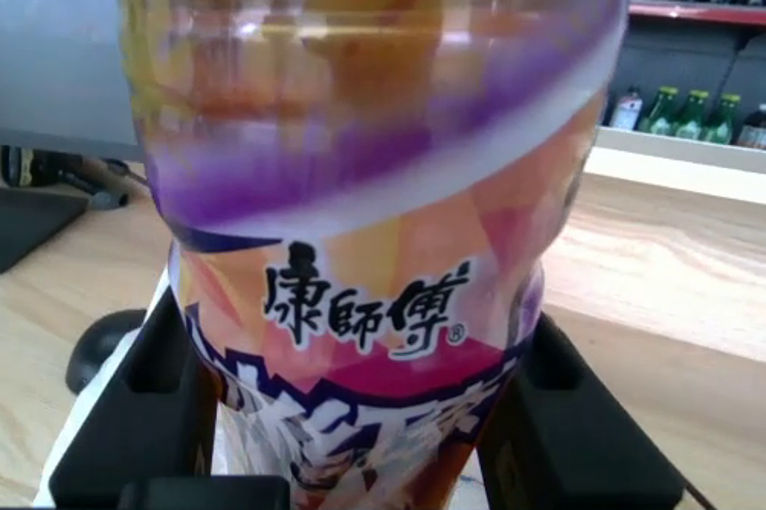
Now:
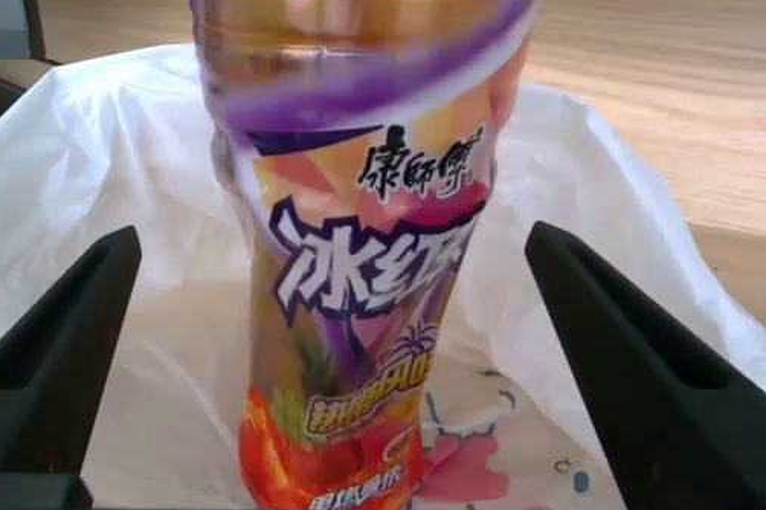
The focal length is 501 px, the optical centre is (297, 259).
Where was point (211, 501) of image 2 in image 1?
hidden
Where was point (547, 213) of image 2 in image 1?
hidden
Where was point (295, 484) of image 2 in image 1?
hidden
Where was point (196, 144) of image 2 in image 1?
hidden
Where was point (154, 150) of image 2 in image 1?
hidden
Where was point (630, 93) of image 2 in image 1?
hidden
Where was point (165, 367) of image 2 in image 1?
hidden
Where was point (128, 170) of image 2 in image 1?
hidden
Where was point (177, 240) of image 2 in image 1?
hidden
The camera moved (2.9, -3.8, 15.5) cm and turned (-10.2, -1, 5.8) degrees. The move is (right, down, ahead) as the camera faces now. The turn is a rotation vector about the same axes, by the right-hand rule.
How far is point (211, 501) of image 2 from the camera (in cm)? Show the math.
In image 1: hidden, so can't triangulate
Depth: about 18.2 cm
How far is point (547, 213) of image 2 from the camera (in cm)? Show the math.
In image 1: hidden, so can't triangulate
Depth: about 15.2 cm
